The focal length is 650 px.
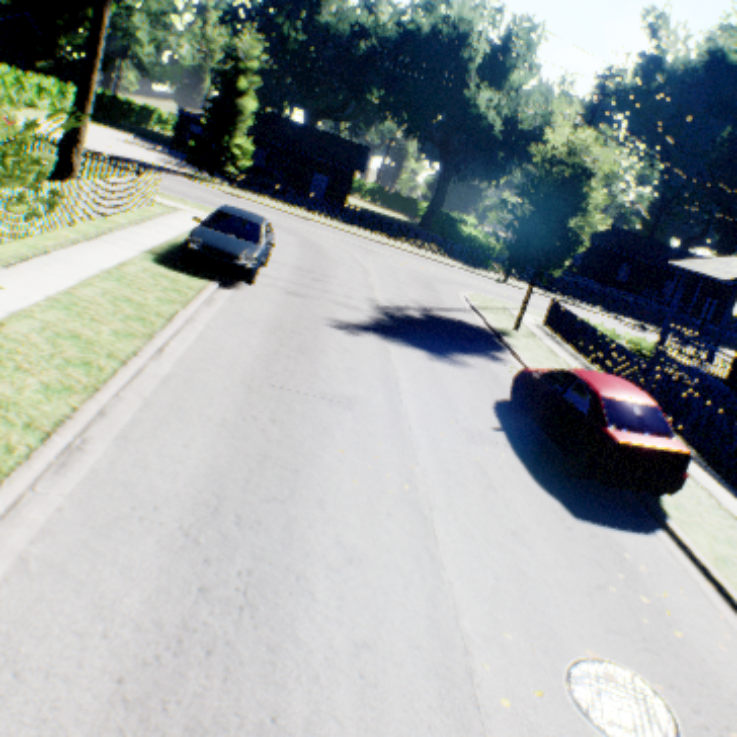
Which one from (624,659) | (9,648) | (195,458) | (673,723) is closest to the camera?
(9,648)

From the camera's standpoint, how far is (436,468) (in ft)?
33.7

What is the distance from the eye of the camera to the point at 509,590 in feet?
25.0

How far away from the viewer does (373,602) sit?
22.3 ft

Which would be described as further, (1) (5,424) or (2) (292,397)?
(2) (292,397)

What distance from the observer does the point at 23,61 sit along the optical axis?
5909cm

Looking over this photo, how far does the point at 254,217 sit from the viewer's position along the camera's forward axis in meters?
19.1

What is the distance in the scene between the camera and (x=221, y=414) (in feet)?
32.8

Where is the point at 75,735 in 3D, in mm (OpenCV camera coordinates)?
(-1809, 2321, 4807)

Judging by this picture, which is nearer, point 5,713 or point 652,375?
point 5,713

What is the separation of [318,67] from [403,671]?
75.8 metres

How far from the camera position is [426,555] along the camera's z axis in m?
7.86

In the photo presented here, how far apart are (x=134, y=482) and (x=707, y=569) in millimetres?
7951

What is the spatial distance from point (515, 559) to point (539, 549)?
60 cm

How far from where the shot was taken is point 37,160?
4749 mm

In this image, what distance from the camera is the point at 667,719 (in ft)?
20.5

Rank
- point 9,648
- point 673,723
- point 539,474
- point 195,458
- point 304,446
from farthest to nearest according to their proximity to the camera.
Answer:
point 539,474
point 304,446
point 195,458
point 673,723
point 9,648

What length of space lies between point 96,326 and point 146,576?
6277 mm

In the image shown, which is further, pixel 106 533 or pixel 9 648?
pixel 106 533

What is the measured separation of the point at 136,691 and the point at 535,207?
66.1 feet

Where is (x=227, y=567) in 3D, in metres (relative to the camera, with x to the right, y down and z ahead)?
(-1.27, 1.87, 6.76)

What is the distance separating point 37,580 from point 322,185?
50.2 m

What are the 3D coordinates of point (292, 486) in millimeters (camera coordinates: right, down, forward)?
(-865, 1427, 8541)
